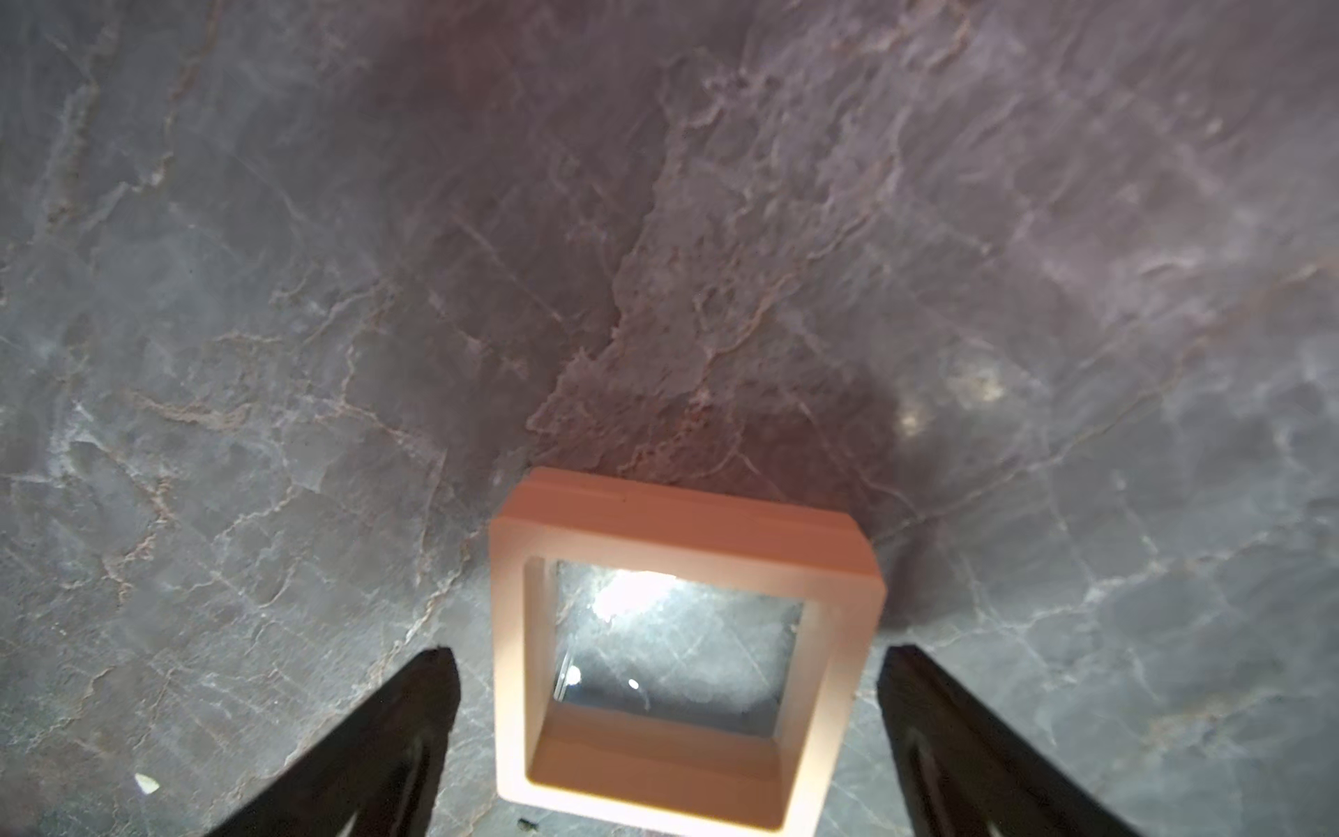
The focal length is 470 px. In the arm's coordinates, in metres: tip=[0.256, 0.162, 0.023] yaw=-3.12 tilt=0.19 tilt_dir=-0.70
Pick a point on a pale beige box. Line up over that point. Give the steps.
Pale beige box: at (681, 523)
Spot straight below the gripper: (673, 616)
Gap right in the picture ≈ 0.003 m
Gap up in the picture ≈ 0.033 m
Picture right, in the arm's axes = (cos(yaw), sin(yaw)) = (cos(-3.12), sin(-3.12)) = (-1.000, -0.022)
Picture up, in the arm's axes = (-sin(yaw), cos(yaw)) = (0.022, -1.000)
Move = gap right × picture right + gap up × picture up = 0.003 × (-1.000, -0.022) + 0.033 × (0.022, -1.000) = (-0.002, -0.033) m
Target = tip + move = (0.256, 0.162) + (-0.002, -0.033) = (0.254, 0.129) m
Distance to move = √((-0.002)² + (-0.033)²) = 0.033 m
Lined up before the move (within 0.02 m)? 0.033 ≥ 0.02, so no
